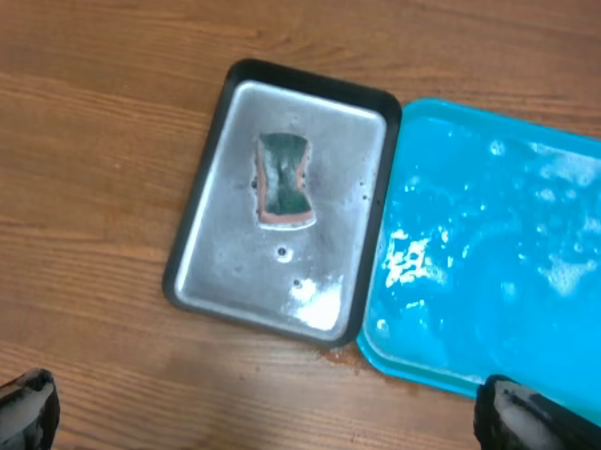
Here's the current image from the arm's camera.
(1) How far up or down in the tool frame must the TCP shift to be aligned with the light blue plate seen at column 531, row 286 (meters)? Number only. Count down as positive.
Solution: +0.164
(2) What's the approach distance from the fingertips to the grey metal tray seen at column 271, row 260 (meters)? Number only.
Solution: 0.309
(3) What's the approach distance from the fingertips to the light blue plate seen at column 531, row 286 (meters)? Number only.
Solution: 0.306
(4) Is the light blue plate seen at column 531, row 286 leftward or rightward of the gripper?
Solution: right
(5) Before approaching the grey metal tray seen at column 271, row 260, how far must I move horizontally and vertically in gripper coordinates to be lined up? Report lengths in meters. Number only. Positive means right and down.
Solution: (+0.003, +0.135)
